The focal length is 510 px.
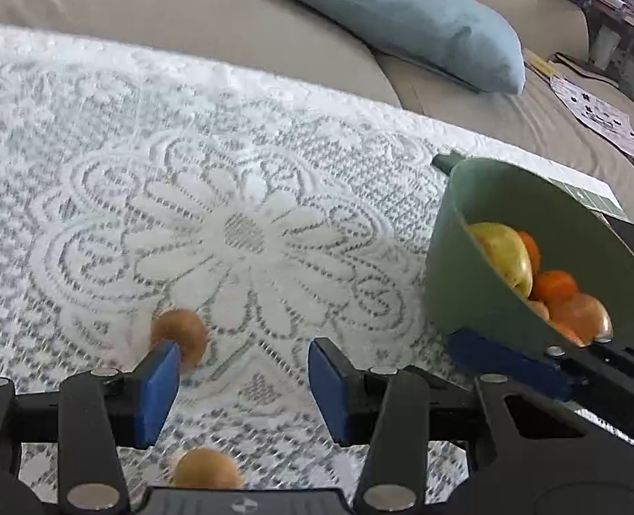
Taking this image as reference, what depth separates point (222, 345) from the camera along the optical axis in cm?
25.2

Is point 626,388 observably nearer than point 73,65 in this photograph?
Yes

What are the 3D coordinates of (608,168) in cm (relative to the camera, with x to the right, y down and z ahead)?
(58.6, -16.4, 87.2)

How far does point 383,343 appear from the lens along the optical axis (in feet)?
0.974

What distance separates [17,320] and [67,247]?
0.058 metres

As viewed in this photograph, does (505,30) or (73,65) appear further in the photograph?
(505,30)

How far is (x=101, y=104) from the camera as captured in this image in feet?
1.225

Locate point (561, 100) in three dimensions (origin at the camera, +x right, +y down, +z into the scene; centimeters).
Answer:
(57.4, -34.7, 102.7)

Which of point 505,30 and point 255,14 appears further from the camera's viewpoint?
point 505,30

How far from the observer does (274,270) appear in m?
0.307

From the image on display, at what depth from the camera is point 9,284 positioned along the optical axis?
22.3 centimetres

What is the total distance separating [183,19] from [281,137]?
278mm

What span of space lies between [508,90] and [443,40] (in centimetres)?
13.0

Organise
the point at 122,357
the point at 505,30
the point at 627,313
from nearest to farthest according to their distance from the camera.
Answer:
the point at 122,357, the point at 627,313, the point at 505,30

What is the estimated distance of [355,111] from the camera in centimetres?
54.3

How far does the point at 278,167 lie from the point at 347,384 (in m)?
0.302

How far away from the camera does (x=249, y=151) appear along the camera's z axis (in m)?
0.397

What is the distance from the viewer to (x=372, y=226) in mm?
386

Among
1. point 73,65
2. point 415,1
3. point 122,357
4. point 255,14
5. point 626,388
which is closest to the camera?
point 626,388

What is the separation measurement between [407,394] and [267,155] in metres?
0.332

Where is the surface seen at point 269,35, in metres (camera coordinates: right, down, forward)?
(-0.058, -0.297, 0.628)

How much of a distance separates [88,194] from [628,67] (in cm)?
187.2

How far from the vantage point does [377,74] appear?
2.372 ft
